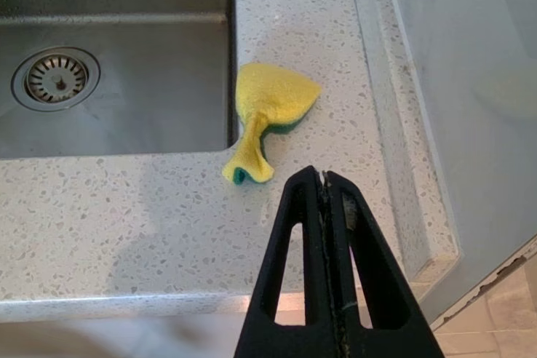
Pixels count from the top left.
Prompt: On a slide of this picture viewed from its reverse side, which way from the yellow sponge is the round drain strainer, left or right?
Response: right

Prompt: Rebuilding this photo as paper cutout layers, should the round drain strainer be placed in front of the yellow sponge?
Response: no

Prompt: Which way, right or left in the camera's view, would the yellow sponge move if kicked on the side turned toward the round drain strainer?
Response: right

